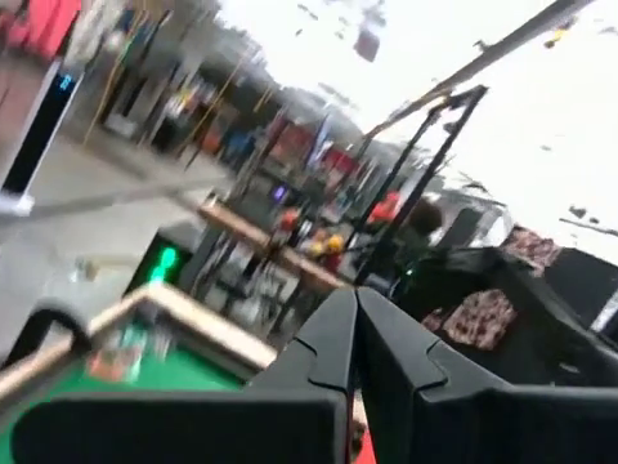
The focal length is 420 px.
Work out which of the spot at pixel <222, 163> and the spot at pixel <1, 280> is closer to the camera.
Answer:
The spot at pixel <1, 280>.
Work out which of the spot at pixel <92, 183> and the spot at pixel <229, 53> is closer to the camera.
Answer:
The spot at pixel <92, 183>.
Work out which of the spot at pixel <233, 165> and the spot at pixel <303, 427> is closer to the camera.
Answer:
The spot at pixel <303, 427>.
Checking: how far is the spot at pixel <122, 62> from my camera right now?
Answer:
4.98 m.
